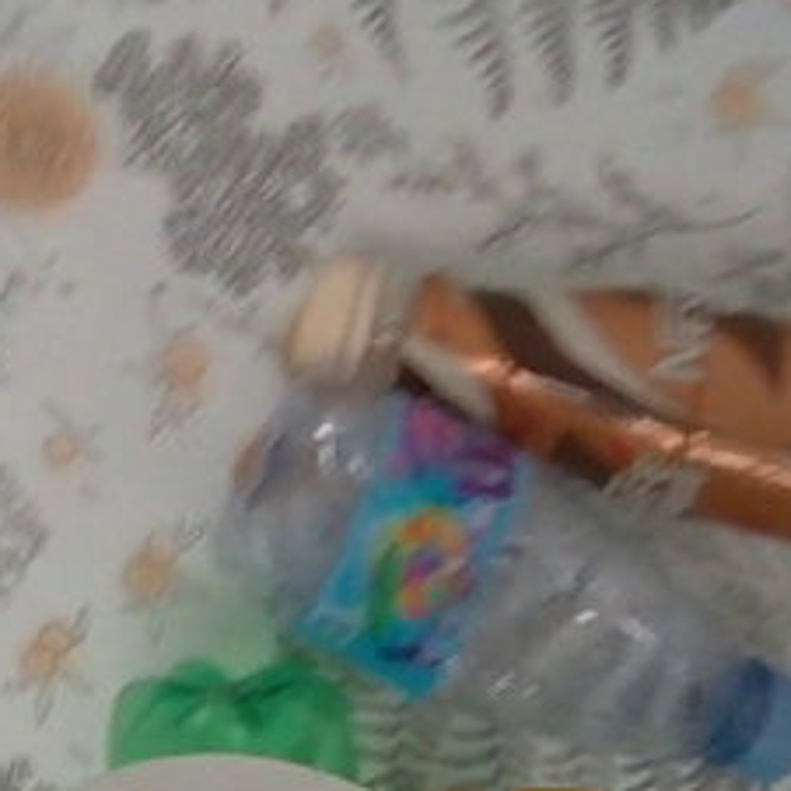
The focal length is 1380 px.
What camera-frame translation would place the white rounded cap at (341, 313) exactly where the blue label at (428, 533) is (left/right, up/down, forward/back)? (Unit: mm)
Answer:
19 millimetres to the right, 55 millimetres down, 25 millimetres back
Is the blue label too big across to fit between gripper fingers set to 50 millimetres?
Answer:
no
